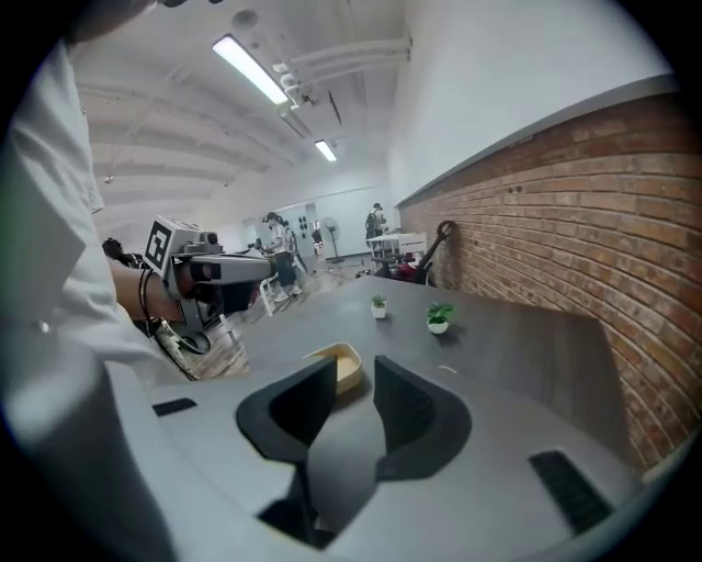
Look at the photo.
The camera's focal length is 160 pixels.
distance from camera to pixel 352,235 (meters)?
around 5.233 m
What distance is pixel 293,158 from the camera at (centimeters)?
around 420.4 cm
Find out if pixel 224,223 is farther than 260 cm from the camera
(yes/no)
yes
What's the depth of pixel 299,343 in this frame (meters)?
around 0.529 m
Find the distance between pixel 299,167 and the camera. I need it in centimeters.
around 462.5 cm
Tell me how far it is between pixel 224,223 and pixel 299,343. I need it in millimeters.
around 6699 mm
